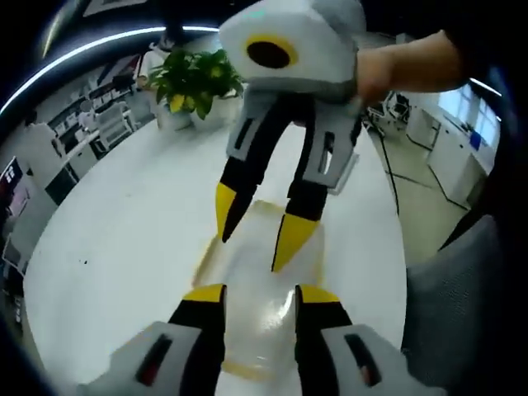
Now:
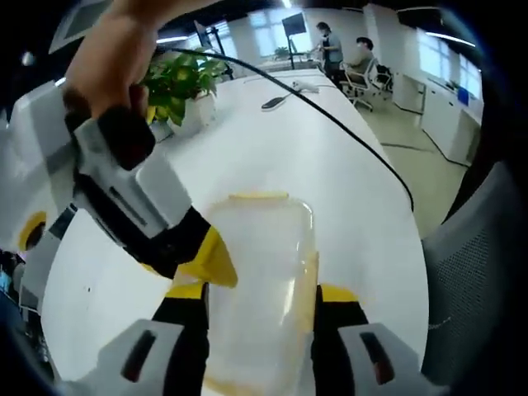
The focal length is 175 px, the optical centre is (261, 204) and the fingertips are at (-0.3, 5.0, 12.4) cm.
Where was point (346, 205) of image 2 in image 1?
[351, 226]
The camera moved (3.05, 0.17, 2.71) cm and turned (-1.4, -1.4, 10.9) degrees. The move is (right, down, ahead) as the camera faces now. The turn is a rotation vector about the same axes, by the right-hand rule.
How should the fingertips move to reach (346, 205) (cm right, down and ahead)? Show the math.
Match in image 1: (351, 226)
Lens distortion: too large to triangulate
Estimated depth ≈ 22.9 cm
Right of the camera ≈ 12.2 cm
Down from the camera ≈ 0.1 cm
Offset = (right, down, depth) − fingertips = (12.2, 0.1, 22.9) − (-0.3, 5.0, 12.4) = (12.5, -4.9, 10.5) cm
Between the fingers? no
